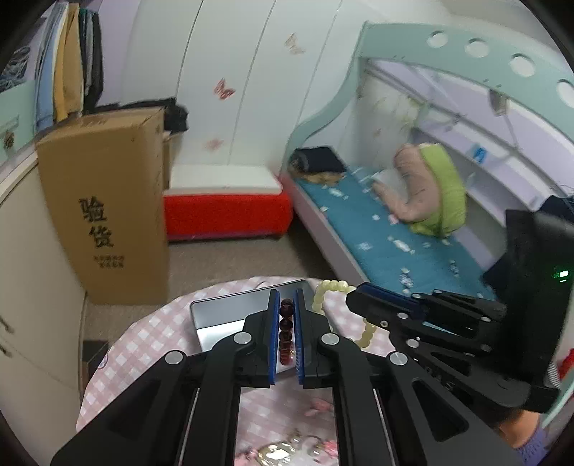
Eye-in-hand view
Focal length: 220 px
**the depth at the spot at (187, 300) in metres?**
0.27

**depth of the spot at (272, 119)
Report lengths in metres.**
1.28

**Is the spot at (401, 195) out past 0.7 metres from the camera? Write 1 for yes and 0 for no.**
1

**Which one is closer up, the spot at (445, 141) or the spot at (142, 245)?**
spot at (142, 245)

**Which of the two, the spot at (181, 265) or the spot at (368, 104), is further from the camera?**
spot at (368, 104)

